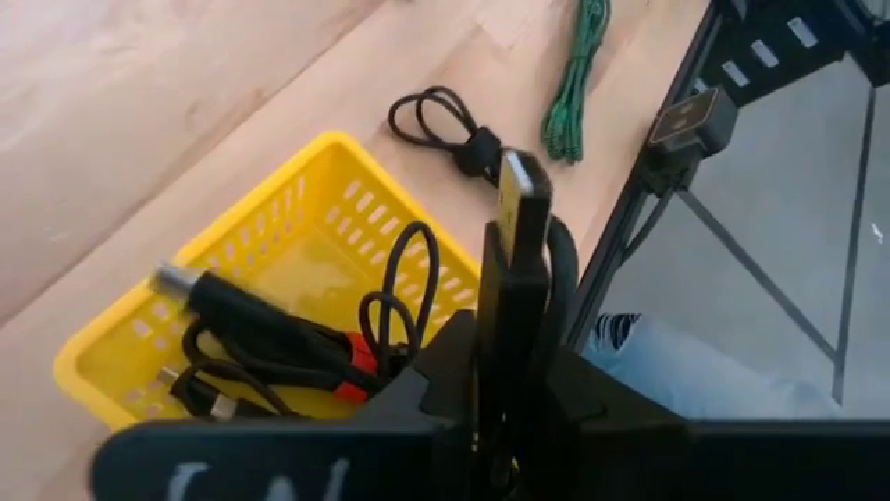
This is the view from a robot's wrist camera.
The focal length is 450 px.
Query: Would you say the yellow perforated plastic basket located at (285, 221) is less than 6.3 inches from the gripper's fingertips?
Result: Yes.
